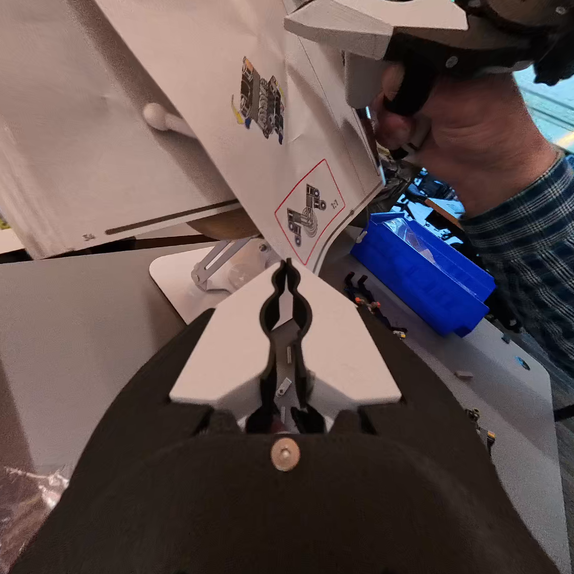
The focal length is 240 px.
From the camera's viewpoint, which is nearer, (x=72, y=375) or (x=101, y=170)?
(x=101, y=170)

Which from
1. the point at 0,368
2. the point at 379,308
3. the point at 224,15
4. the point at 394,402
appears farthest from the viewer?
the point at 379,308

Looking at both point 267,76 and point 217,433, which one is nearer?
point 217,433

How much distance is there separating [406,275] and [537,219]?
0.297 m

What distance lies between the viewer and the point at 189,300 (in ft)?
0.969

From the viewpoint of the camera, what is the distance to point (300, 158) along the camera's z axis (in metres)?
0.164

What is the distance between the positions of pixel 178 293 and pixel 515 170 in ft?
1.138

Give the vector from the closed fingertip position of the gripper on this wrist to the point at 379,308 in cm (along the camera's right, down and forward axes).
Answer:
(17.9, 5.8, 31.4)

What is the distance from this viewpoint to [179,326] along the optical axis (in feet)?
0.888

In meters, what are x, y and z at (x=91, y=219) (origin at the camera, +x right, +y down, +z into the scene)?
(-0.081, -0.028, 0.100)

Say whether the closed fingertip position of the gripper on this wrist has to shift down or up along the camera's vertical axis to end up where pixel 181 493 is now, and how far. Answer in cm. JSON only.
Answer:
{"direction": "down", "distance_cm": 5.3}

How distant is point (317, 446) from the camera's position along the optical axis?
0.050 meters

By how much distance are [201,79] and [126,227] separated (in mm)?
78

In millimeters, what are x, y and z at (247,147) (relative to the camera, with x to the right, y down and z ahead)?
(-22, -77, 132)

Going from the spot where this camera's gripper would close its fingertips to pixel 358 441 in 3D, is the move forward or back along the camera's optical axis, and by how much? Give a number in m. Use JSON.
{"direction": "back", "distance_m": 0.101}

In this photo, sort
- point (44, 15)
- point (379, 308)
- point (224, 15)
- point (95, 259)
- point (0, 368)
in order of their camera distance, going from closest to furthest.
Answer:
point (44, 15) → point (224, 15) → point (0, 368) → point (95, 259) → point (379, 308)

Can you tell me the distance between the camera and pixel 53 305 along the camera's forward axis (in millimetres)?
231

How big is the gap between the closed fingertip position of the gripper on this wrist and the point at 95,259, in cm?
26.3

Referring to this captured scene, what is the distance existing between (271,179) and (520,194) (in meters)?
0.209

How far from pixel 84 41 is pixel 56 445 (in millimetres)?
235

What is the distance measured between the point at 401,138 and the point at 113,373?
1.057 ft

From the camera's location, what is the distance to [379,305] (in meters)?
0.440

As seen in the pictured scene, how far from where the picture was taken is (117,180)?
105 mm

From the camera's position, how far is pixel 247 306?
96 millimetres

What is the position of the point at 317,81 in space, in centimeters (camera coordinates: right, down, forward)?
(2.1, -14.7, 17.2)

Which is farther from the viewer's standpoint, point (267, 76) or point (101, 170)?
point (267, 76)

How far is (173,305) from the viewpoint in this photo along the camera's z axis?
0.281 meters
